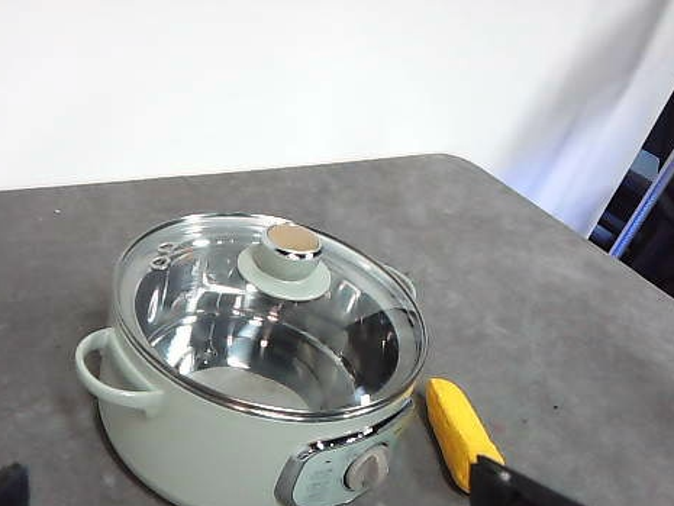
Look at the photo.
Determine the length of the lid.
a. 23.2 cm b. 43.5 cm
a.
Tell me the distance between the camera and the lid.
a. 58.6 cm b. 87.7 cm
a.
Estimate the distance from the camera to the pot.
a. 30.5 cm b. 59.2 cm
b.
Estimate the camera's range to the knob at 365,471.
a. 45.1 cm b. 86.0 cm c. 23.6 cm
a.
